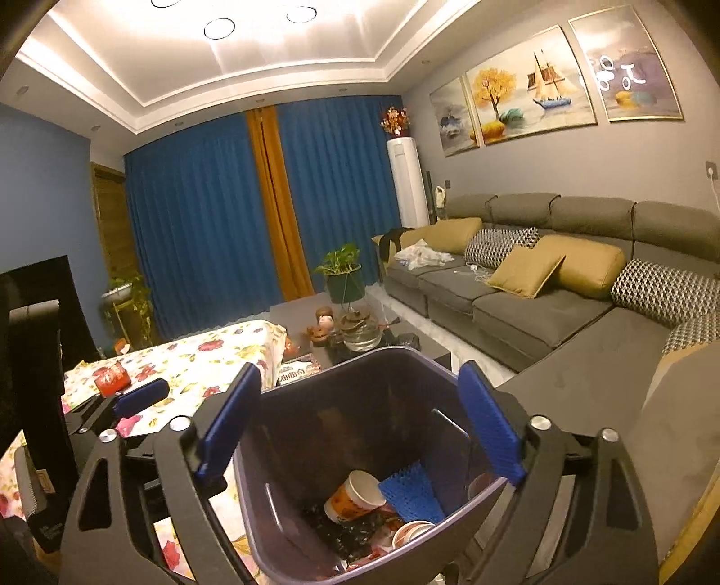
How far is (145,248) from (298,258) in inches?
74.58

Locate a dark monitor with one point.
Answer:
[51, 282]

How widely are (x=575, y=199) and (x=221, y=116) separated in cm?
350.9

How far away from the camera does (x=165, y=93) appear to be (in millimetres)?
1712

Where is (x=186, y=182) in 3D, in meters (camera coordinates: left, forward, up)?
(1.948, 2.532, 1.266)

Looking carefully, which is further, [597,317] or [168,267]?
[168,267]

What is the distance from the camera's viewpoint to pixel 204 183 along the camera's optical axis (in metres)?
2.609

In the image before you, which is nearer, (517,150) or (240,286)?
(517,150)

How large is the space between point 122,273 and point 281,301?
189.8cm

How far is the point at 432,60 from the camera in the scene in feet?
6.585

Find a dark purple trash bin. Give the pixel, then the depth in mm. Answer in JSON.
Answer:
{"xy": [360, 360], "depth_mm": 325}

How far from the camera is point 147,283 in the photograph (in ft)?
8.506

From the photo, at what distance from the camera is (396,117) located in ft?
9.243

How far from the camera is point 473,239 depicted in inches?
83.44

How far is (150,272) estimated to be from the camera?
101.44 inches

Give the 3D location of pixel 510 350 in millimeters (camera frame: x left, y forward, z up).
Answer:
(-744, 1201, -279)

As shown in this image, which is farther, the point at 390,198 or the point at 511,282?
the point at 390,198

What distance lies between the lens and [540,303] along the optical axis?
115.5 cm

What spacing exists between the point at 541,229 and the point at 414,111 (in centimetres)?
230.9
